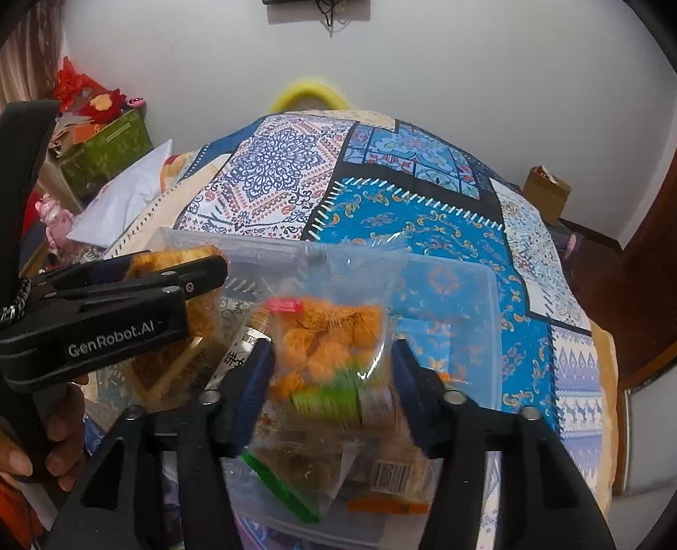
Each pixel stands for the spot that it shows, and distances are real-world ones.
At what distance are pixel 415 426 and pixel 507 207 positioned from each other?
35.8 centimetres

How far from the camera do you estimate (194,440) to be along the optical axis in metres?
0.05

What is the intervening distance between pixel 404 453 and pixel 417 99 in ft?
3.93

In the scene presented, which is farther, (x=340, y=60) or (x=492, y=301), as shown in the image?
(x=340, y=60)

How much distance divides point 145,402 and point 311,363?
4.61 inches

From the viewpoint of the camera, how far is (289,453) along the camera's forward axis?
118 millimetres

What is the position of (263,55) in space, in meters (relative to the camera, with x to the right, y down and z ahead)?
(-0.309, -0.945, 0.838)

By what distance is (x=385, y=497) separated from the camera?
0.385 feet

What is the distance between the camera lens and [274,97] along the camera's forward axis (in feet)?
3.30

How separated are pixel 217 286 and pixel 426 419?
0.411 ft

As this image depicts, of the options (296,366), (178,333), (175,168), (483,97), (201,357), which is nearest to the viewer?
(178,333)

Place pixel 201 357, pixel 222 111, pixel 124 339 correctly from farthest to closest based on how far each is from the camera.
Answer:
pixel 222 111 > pixel 201 357 > pixel 124 339

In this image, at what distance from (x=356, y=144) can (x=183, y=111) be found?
1298 mm

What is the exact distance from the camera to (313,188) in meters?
0.31

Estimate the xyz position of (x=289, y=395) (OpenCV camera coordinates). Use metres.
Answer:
(-0.021, 0.052, 0.107)

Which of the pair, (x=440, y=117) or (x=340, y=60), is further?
(x=440, y=117)

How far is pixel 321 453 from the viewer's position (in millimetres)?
119

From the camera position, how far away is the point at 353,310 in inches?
5.08

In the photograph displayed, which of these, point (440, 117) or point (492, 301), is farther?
point (440, 117)

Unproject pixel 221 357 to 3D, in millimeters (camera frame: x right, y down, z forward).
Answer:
(-80, 56, 167)

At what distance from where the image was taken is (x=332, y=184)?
30.9 cm

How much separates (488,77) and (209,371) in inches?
50.35

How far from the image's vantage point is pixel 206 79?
91.9 centimetres
